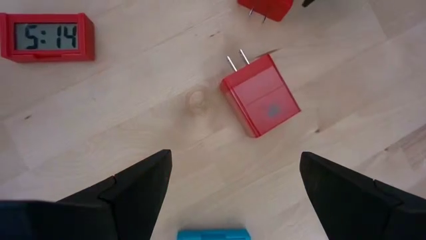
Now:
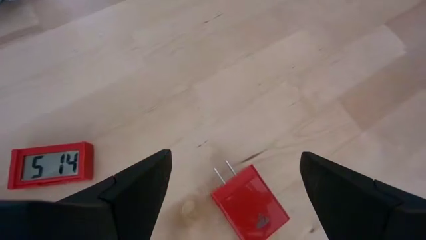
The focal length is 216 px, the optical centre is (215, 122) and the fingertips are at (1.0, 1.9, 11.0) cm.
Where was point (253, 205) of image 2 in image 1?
[265, 93]
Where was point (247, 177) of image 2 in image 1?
[261, 66]
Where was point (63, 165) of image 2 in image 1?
[61, 38]
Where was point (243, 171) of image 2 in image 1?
[257, 59]
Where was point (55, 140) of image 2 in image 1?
[48, 12]
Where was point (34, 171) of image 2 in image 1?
[29, 41]
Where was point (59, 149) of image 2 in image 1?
[54, 20]
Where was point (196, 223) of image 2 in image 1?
[203, 113]
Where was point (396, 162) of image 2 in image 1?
[413, 74]
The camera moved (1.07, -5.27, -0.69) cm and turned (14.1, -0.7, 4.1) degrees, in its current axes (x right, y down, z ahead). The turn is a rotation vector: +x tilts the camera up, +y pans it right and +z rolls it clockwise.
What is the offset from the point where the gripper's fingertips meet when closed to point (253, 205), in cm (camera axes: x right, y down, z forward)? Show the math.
Same point in image 1: (265, 93)
Lens distortion: small
With the camera's turn undone = (265, 93) rotated by (-14.1, 0.7, -4.1) degrees = (267, 143)
Disparity in y = 143 - 205 = -62 px
Pixels from centre = 143 - 122 = 21 px
Depth = (focal length * move down - pixels from centre * move ahead) / disparity = (216 * (-5.27) - 21 * (-0.69)) / (-62) = (-1138.32 - (-14.49)) / (-62) = -1123.83 / (-62) = 18.1 cm
Right of the camera = (x - centre x) * depth / focal length = (253 - 215) * 18.1 / 216 = 3.2 cm
Down from the camera = (y - centre y) * depth / focal length = (205 - 122) * 18.1 / 216 = 7.0 cm
Offset = (right, down, depth) - fingertips = (3.2, 7.0, 18.1) - (1.0, 1.9, 11.0) = (2.2, 5.1, 7.1) cm
Would the fingertips close on that exact spot? no
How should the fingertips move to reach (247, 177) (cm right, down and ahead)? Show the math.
Same point in image 1: (261, 66)
Lens distortion: small
With the camera's turn undone = (261, 66) rotated by (-14.1, 0.7, -4.1) degrees = (260, 117)
Disparity in y = 117 - 177 = -60 px
Pixels from centre = 117 - 122 = -5 px
Depth = (focal length * move down - pixels from centre * move ahead) / disparity = (216 * (-5.27) - (-5) * (-0.69)) / (-60) = (-1138.32 - 3.45) / (-60) = -1141.77 / (-60) = 19.0 cm
Right of the camera = (x - centre x) * depth / focal length = (247 - 215) * 19.0 / 216 = 2.8 cm
Down from the camera = (y - centre y) * depth / focal length = (177 - 122) * 19.0 / 216 = 4.8 cm
Offset = (right, down, depth) - fingertips = (2.8, 4.8, 19.0) - (1.0, 1.9, 11.0) = (1.8, 2.9, 8.0) cm
Would the fingertips close on that exact spot? no
